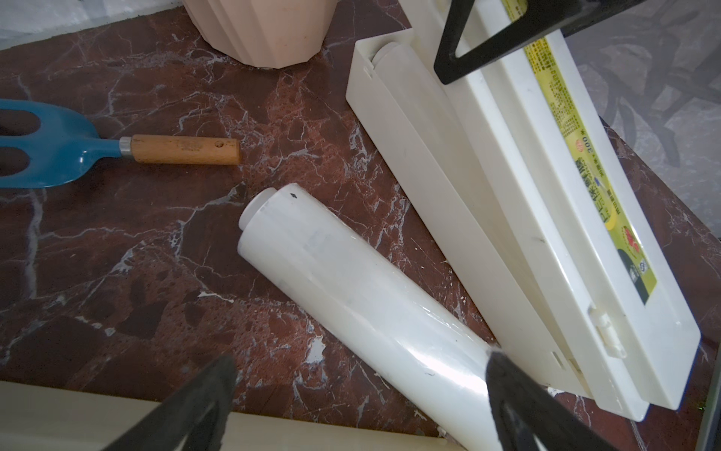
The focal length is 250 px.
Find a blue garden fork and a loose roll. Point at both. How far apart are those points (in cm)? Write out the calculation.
Blue garden fork: pixel (78, 149), depth ≈ 19.5 cm
Loose roll: pixel (351, 288), depth ≈ 17.3 cm
Difference across the image ≈ 23.4 cm
Depth difference = 19.5 - 17.3 = 2.2 cm
Total distance = sqrt(difference across the image^2 + depth difference^2) = sqrt(23.4^2 + 2.2^2) = 23.5 cm
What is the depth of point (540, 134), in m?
0.15
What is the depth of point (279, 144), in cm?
26.2
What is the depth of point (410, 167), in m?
0.26
